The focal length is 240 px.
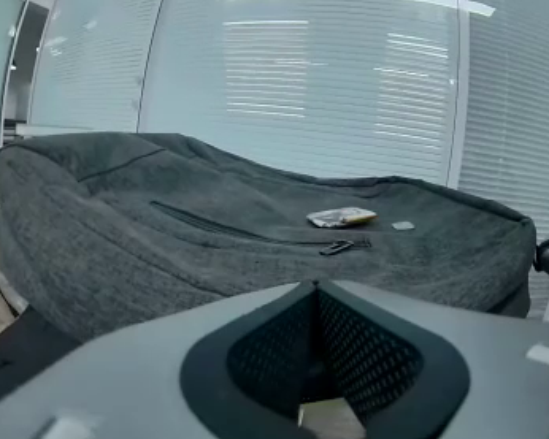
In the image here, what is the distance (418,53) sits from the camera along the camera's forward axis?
511mm

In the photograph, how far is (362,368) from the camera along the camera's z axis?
3.21 inches

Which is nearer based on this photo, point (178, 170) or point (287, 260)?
point (287, 260)

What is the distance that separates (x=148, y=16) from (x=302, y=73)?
72.4 cm

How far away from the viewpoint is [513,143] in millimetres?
482

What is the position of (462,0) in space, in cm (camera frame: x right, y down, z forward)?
(56.9, -65.9, 39.2)

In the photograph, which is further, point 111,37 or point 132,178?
point 111,37

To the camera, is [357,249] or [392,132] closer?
[357,249]

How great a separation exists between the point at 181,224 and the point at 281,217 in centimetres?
9.4

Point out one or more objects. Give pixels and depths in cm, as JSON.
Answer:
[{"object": "bag", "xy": [254, 227], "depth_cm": 19.0}]

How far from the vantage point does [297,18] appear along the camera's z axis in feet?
1.913

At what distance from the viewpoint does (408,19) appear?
485 mm

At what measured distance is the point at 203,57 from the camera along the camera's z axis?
2.316ft

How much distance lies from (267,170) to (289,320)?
308 mm

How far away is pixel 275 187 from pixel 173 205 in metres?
0.178

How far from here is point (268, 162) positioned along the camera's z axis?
2.427 ft

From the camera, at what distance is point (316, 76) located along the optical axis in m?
0.624

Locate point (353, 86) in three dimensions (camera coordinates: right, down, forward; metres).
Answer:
(0.226, -0.390, 0.601)
